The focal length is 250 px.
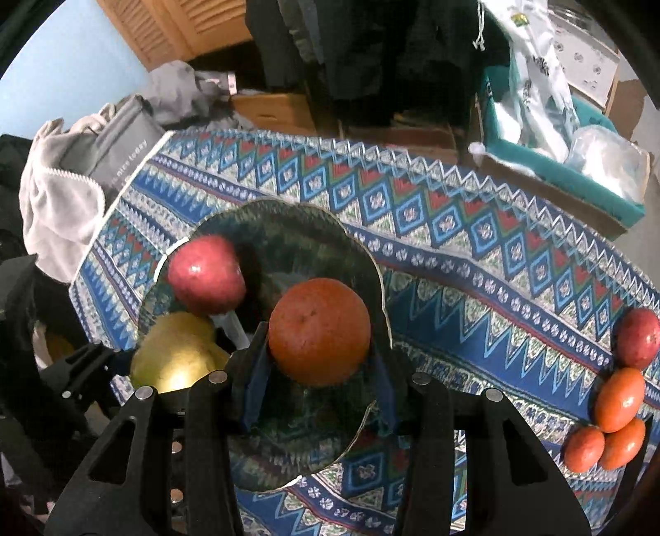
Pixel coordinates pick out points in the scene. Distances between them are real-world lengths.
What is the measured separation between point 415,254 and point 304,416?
0.526 ft

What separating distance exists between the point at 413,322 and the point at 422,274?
3.9cm

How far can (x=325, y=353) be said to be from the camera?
0.295ft

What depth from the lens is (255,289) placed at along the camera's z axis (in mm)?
241

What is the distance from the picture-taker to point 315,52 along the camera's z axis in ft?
1.17

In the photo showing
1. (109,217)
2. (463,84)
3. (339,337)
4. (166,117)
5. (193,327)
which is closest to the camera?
(339,337)

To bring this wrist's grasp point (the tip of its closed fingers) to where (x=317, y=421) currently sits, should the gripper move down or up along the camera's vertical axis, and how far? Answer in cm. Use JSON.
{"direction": "down", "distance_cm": 8.2}

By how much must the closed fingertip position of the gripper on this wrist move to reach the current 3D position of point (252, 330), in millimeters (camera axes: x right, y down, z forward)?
(-64, 23, 99)

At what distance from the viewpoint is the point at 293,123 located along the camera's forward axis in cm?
71.2

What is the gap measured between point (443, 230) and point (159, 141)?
21.07 inches

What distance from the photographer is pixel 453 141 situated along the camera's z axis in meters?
0.49

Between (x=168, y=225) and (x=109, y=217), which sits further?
(x=109, y=217)

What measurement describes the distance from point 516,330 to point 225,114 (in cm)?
94.7

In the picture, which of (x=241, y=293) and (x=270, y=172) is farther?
(x=270, y=172)

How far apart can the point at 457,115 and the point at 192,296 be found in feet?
2.15

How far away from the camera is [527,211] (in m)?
0.17

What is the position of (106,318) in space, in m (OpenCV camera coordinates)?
(-0.322, 0.079, 0.278)

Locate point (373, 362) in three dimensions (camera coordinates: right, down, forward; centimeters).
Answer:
(2.2, 3.9, 9.8)

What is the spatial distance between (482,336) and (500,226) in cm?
9.4

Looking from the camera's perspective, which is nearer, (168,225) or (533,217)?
(533,217)

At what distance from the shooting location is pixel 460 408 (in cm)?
6.3

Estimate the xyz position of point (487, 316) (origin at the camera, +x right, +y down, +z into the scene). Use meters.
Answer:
(0.128, 0.037, 0.160)

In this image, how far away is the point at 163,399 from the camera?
0.07 m

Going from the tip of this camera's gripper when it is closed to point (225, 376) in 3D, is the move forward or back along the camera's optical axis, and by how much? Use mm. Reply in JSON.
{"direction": "back", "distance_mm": 52}

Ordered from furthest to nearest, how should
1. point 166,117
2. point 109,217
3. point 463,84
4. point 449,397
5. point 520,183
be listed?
point 166,117, point 109,217, point 463,84, point 520,183, point 449,397

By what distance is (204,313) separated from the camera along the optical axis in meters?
0.21

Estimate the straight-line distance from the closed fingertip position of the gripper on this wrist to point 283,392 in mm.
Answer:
93
